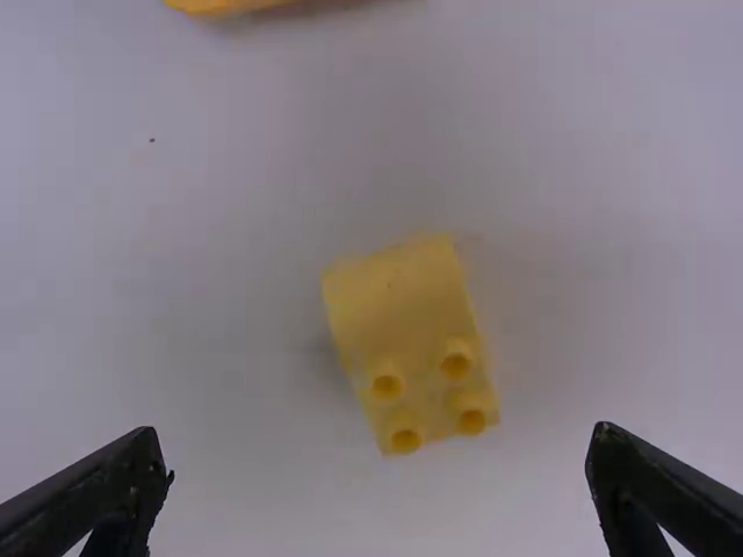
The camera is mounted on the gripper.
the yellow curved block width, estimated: 3 centimetres.
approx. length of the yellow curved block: 5 centimetres.
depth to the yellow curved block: 10 centimetres.
